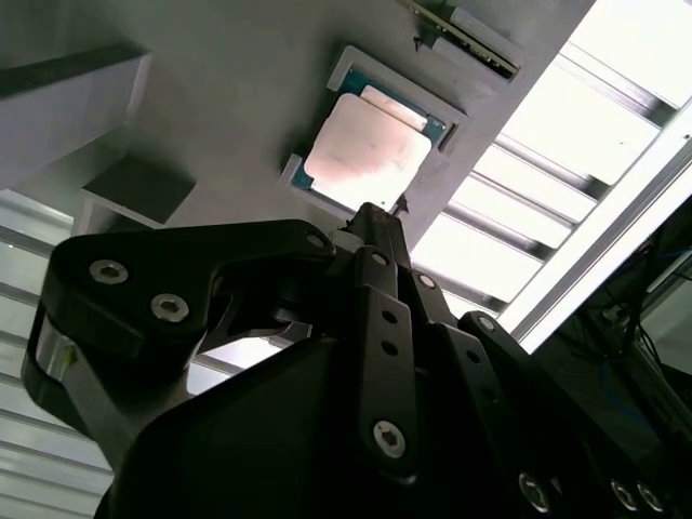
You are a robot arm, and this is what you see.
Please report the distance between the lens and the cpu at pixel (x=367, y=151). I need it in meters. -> Approximately 0.175 meters
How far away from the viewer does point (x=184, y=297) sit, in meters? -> Approximately 0.076 meters
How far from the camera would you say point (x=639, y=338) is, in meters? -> Approximately 1.050 meters
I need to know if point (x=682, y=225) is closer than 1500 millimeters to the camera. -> Yes
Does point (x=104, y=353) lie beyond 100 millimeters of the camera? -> No
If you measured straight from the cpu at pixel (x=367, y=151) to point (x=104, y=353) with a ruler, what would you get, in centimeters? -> Approximately 13.0 centimeters
